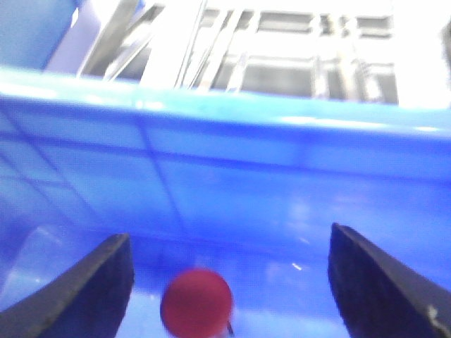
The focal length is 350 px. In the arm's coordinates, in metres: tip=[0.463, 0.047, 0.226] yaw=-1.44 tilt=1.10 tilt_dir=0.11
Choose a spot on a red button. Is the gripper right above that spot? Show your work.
Red button: pixel (196, 302)
Where the gripper would land: (229, 335)
Offset right in the picture ~ -0.018 m
Offset up in the picture ~ 0.016 m
Picture right, in the arm's axes = (cos(yaw), sin(yaw)) = (cos(-1.44), sin(-1.44)) = (0.130, -0.991)
Picture up, in the arm's axes = (-sin(yaw), cos(yaw)) = (0.991, 0.130)
Move = offset right * picture right + offset up * picture up = -0.018 * (0.130, -0.991) + 0.016 * (0.991, 0.130) = (0.014, 0.020) m
Goal = tip + move = (0.463, 0.047) + (0.014, 0.020) = (0.477, 0.067) m
Length of the move = sqrt(0.014**2 + 0.020**2) = 0.024 m
Lined up (within 0.02 m)? 0.024 >= 0.02, so no
